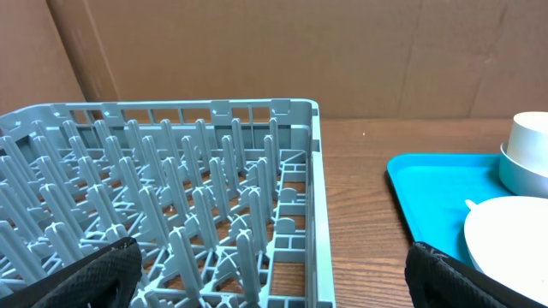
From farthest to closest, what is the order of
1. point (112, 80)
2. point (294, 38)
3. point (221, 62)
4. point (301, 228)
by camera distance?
point (112, 80) > point (221, 62) > point (294, 38) > point (301, 228)

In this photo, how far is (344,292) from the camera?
262 millimetres

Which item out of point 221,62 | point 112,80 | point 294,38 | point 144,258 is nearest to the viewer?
point 144,258

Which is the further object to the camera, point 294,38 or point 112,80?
point 112,80

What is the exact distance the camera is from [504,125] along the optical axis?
21.36 inches

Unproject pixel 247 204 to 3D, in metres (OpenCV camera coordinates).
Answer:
(-0.037, 0.065, 0.368)

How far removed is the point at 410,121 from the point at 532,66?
228 millimetres

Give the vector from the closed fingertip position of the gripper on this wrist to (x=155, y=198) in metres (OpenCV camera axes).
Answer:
(-0.116, 0.010, 0.176)

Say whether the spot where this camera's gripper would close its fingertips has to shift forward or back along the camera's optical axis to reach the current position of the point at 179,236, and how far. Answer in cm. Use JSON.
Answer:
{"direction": "forward", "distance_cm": 12.5}

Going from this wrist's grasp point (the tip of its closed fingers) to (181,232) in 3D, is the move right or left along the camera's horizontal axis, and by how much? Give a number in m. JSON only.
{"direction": "left", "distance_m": 0.074}

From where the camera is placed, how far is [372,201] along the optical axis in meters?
0.370

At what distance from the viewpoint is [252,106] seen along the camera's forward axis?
0.431 m

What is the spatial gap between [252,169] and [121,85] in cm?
46.4

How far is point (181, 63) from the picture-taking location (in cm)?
60.8

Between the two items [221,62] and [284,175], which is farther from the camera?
[221,62]

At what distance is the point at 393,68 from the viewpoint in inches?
21.39

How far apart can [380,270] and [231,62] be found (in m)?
0.481

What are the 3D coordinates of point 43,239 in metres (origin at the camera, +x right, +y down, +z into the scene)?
(-0.268, 0.099, 0.318)

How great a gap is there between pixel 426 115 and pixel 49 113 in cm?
71.6

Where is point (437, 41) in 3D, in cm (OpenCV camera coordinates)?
(30.1, -20.9, 50.8)

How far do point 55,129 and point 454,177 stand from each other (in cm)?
65.7

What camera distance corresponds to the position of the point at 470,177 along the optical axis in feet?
1.302

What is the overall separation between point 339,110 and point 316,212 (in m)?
0.437

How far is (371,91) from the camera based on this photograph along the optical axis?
57.4cm

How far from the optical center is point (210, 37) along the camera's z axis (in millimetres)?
567

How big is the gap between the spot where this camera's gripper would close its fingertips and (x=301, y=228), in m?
0.242

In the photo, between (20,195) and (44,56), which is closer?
(20,195)
